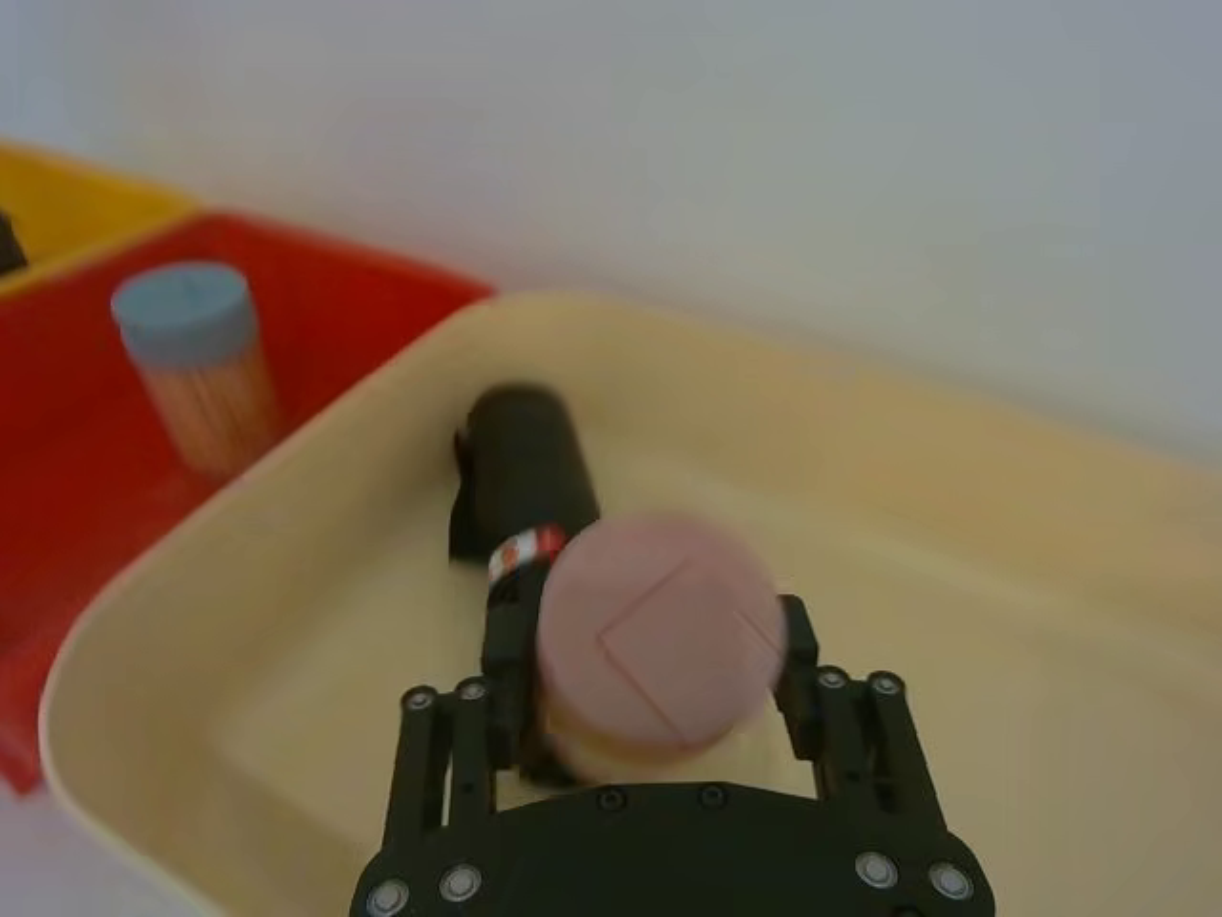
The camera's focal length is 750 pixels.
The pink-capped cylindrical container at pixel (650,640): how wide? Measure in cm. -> 5.0
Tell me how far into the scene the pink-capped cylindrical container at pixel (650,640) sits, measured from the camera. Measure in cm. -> 15.3
